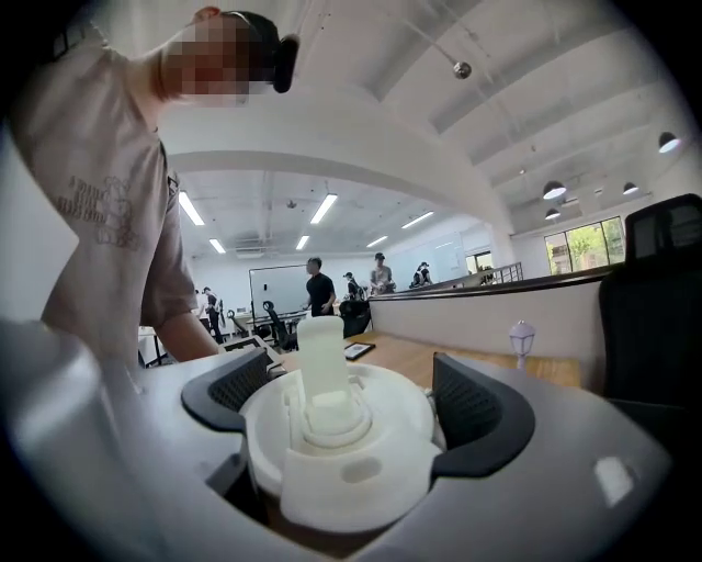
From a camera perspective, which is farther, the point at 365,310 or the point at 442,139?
the point at 442,139

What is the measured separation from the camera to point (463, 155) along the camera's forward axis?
9.673 feet

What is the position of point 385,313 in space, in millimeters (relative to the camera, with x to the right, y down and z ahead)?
(257, 274, 1173)

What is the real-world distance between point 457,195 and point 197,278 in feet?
24.82

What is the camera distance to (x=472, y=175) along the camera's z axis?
119.03 inches

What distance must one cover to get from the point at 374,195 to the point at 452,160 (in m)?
2.45

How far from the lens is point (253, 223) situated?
14.795 feet

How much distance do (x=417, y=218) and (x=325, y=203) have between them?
320.3 cm

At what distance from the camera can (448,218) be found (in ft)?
16.54

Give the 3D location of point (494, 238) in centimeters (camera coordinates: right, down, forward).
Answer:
(386.2, -99.0, 357.3)

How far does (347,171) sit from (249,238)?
207.37 inches

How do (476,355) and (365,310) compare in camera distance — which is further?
(365,310)

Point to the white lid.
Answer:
[340, 471]

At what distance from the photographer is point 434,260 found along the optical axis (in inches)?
211.05

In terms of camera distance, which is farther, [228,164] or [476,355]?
[228,164]

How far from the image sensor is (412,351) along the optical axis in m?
0.75

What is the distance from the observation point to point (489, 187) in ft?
12.26

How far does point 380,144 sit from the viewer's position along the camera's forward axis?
1.59 m
